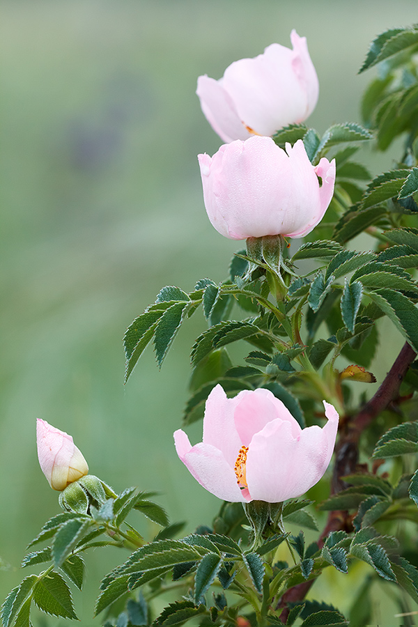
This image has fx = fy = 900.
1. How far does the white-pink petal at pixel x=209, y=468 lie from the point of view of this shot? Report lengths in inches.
About 10.1 in.
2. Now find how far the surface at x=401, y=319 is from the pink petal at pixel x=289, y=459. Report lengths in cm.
~5.3 cm
